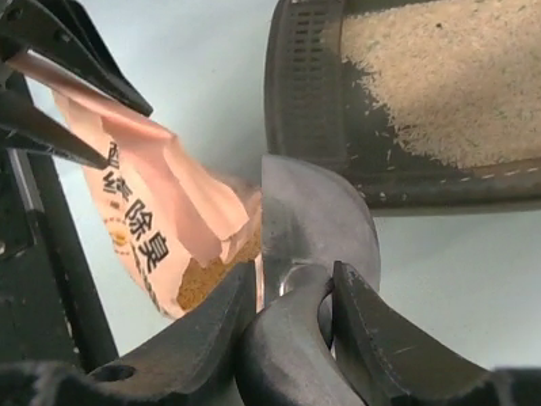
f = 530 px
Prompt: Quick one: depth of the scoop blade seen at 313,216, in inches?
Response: Approximately 6.8 inches

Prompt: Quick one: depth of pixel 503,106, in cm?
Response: Approximately 51.4 centimeters

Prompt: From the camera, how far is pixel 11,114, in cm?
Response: Approximately 30.9 centimeters

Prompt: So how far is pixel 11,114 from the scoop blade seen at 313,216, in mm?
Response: Approximately 217 millimeters

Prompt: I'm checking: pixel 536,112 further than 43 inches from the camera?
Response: No

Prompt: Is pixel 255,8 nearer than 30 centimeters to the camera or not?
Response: No

